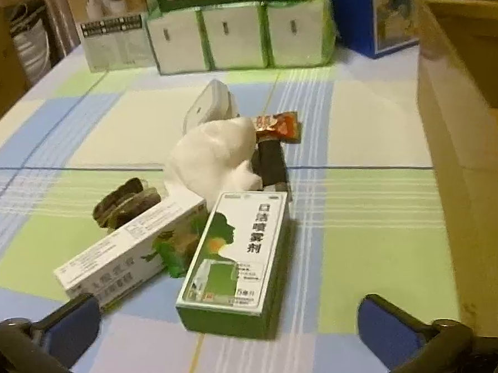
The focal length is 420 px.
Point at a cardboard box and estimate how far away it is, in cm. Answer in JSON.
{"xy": [122, 261], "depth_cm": 29.1}
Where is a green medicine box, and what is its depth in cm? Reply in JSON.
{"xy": [230, 294], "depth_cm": 25.7}
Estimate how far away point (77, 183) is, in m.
0.433
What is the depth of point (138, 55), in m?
0.621
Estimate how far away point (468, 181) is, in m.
0.237
